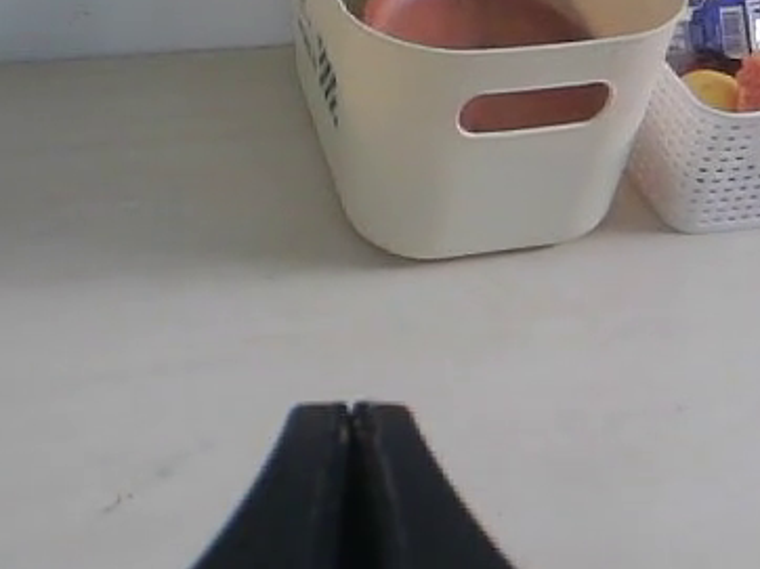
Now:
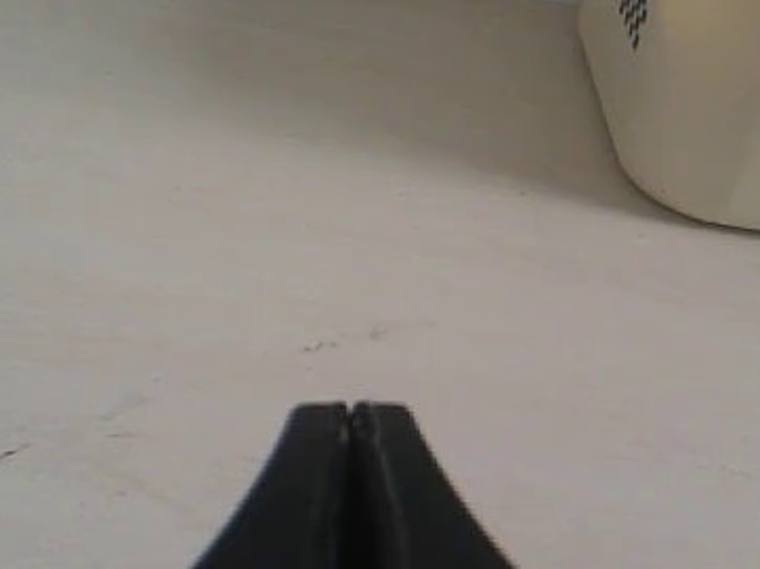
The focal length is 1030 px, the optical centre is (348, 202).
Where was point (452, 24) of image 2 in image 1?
[184, 101]
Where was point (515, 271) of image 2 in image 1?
[275, 364]
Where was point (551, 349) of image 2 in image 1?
hidden
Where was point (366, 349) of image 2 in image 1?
[159, 490]
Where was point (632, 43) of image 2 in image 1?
[334, 120]
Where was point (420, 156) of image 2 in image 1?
[177, 265]
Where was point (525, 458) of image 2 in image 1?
hidden
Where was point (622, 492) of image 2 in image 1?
hidden
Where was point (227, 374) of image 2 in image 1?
[42, 558]
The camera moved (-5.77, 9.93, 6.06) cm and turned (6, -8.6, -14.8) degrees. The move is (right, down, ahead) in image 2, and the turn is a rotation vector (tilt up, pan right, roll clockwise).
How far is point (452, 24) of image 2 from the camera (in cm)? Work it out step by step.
Same point in image 1: (184, 101)
Lens distortion: small
Corrected for the turn = (184, 101) rotated by (-6, 8.6, 14.8) degrees = (356, 191)
Parallax in y = 191 - 24 = 167 px
Pixels from centre = 191 - 202 = -11 px
Depth = (focal length * move down - pixels from centre * move ahead) / parallax = (1030 * 9.93 - (-11) * 6.06) / 167 = (10227.9 - (-66.66)) / 167 = 10294.56 / 167 = 61.6 cm
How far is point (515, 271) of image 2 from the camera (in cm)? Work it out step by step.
Same point in image 1: (275, 364)
Lens distortion: small
Corrected for the turn = (275, 364) rotated by (-6, 8.6, 14.8) degrees = (375, 471)
Parallax in y = 471 - 271 = 200 px
Pixels from centre = 471 - 202 = 269 px
Depth = (focal length * move down - pixels from centre * move ahead) / parallax = (1030 * 9.93 - 269 * 6.06) / 200 = (10227.9 - 1630.14) / 200 = 8597.76 / 200 = 43.0 cm
